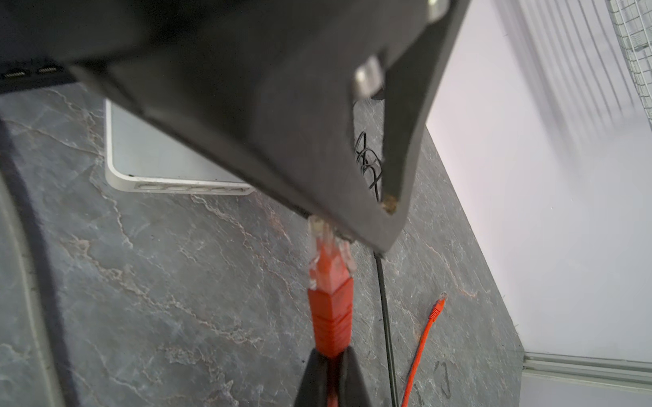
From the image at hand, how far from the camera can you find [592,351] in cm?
54.9

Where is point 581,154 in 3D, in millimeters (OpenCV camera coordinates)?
(423, -76, 443)

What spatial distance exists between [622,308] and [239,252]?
0.693 meters

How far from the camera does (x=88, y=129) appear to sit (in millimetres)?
175

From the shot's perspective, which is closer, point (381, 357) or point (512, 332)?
point (381, 357)

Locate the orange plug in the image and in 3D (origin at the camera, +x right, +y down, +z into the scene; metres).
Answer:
(330, 285), at (0.001, 0.024, 0.082)

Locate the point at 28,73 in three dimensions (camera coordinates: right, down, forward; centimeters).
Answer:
(-16.7, -6.8, 15.4)

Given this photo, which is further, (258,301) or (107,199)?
(258,301)

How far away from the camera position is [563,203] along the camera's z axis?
48.1cm

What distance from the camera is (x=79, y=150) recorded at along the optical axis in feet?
0.555

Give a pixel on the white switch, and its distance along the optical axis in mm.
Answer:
(141, 161), 170 mm

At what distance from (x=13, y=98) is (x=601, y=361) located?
0.904 m

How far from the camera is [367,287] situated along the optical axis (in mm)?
306

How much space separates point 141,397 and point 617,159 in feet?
2.132

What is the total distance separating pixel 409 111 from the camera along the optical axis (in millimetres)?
67

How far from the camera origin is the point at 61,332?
5.66 inches

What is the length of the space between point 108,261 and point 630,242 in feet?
2.325

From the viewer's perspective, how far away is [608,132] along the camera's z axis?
0.416 m
